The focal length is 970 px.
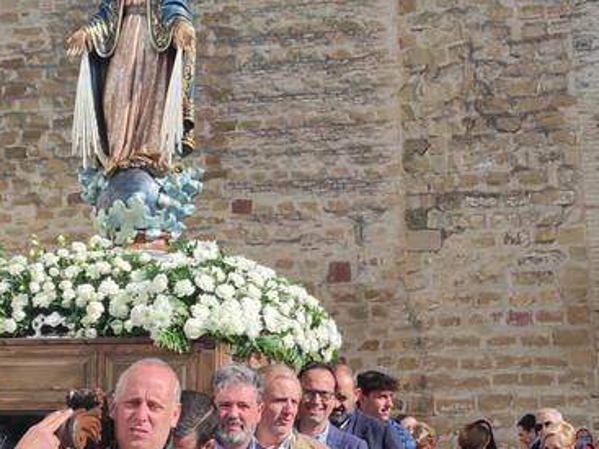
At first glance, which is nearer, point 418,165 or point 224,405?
point 224,405

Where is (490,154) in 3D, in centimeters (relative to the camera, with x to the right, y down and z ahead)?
(197, -72, 999)

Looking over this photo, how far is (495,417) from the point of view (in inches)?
372

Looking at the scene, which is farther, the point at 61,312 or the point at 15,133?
the point at 15,133

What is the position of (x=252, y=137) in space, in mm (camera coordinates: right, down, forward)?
(-509, -932, 10639)

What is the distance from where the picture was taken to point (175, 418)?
2.58 metres

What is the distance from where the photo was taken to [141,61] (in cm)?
548

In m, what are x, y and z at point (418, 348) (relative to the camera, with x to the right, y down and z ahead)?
(1.21, 1.26, 9.70)

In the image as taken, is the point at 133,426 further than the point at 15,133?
No

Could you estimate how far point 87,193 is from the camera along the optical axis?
17.5 feet

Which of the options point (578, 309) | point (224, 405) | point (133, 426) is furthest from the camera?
point (578, 309)

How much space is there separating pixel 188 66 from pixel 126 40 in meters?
0.37

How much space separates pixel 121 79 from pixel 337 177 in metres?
5.04

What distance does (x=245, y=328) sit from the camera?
4168 mm

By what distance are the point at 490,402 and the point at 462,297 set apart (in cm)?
108

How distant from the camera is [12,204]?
10.9 metres

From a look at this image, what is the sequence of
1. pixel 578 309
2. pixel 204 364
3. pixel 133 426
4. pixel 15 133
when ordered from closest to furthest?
pixel 133 426 → pixel 204 364 → pixel 578 309 → pixel 15 133

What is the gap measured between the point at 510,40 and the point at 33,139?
5.36m

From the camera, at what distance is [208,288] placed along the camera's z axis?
4252 millimetres

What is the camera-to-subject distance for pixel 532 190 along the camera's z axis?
981 cm

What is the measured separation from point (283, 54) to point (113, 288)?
22.6 ft

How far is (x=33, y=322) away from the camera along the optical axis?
4368 mm

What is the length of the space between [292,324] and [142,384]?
2.01m
